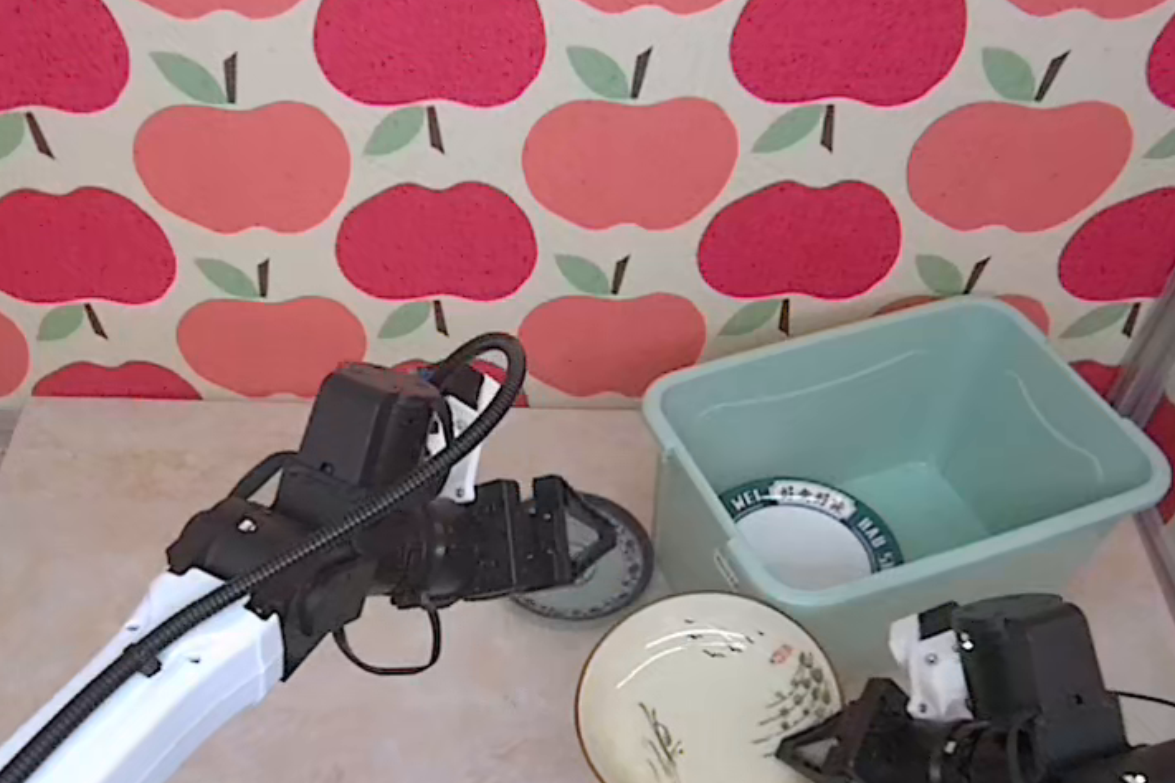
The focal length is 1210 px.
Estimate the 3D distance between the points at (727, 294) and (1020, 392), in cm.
28.0
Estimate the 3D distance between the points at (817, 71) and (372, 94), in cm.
37.0
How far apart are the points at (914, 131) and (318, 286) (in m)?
0.552
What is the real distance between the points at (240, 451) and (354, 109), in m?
0.364
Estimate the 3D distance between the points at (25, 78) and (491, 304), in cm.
45.3
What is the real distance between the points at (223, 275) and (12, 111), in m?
0.229
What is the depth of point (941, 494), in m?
1.180
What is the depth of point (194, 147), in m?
1.039
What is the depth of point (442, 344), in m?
1.206
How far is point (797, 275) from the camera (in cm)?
115.4
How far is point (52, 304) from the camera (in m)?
1.165
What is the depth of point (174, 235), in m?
1.113
